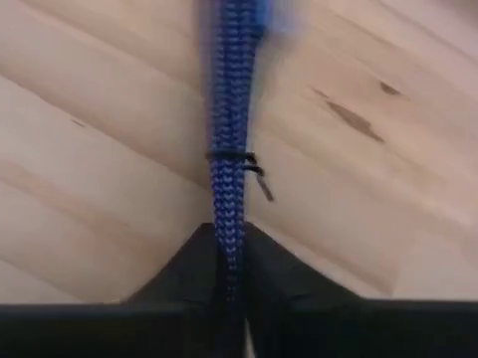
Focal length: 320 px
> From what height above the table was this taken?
It's 10.3cm up.
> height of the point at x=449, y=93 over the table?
It's 0.0cm up.
